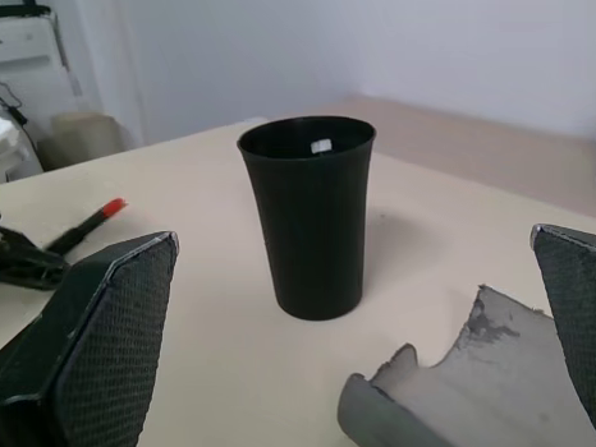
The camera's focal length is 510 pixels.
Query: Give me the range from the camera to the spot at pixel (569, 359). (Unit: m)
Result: approximately 0.087 m
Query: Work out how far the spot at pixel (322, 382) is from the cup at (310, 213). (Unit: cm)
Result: approximately 9.3 cm
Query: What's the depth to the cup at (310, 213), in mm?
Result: approximately 285 mm
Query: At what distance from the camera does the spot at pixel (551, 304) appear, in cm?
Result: approximately 9.4 cm
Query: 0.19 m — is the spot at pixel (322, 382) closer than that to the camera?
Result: no
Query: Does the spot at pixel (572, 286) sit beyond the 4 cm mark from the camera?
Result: yes
